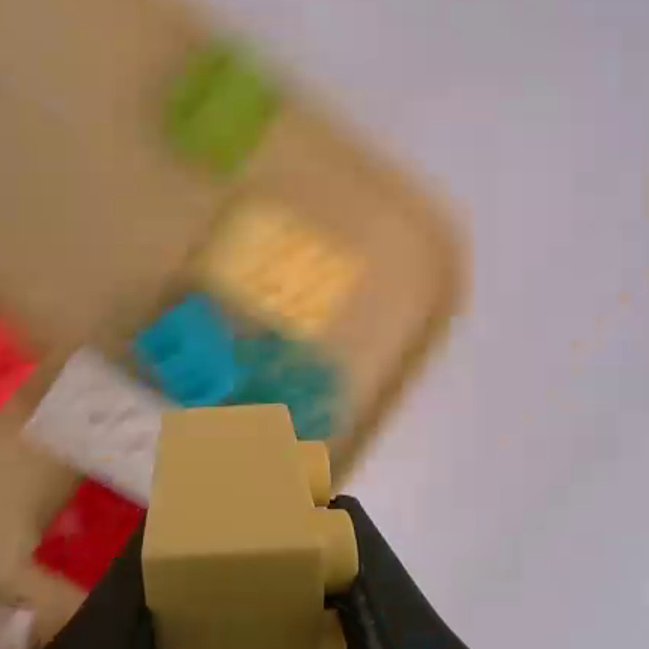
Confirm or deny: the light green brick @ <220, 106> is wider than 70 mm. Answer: no
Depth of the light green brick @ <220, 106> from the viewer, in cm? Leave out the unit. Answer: 18.9
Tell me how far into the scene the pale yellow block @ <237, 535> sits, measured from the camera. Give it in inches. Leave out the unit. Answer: 2.5
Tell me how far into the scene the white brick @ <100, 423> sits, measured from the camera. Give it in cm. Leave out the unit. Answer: 18.9
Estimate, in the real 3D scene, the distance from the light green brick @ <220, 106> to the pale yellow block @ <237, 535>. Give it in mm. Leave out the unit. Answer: 156
